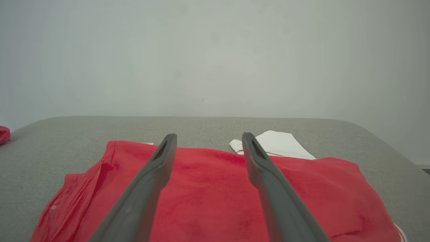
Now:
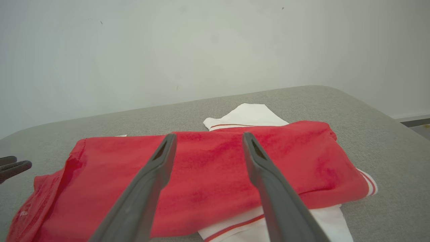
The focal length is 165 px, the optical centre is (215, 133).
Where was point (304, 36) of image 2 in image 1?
[335, 70]
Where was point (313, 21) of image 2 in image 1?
[346, 57]
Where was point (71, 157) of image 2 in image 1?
[104, 161]
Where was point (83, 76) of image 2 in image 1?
[116, 77]
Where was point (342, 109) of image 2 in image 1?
[370, 151]
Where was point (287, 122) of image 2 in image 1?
[314, 157]
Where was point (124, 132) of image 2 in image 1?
[151, 140]
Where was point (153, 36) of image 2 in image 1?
[189, 51]
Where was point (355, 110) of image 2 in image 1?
[383, 154]
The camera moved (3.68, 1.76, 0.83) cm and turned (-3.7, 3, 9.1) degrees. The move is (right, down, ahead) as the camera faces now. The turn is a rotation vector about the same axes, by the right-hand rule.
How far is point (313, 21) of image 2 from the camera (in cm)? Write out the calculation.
Same point in image 1: (346, 57)
Lens distortion: small
Without the rotation = (346, 57) rotated by (3.7, -3, -9.1) degrees = (323, 28)
Shift in x = 323 - 313 = 10 px
Pixels from centre = 323 - 215 = 108 px
Depth = (focal length × move right - pixels from centre × move ahead) / shift = (165 × 3.68 - 108 × 0.83) / 10 = (607.2 - 89.64) / 10 = 517.56 / 10 = 51.8 cm
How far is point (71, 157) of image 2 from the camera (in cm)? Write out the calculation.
Same point in image 1: (104, 161)
Lens distortion: too large to triangulate
Estimated depth ≈ 26.7 cm
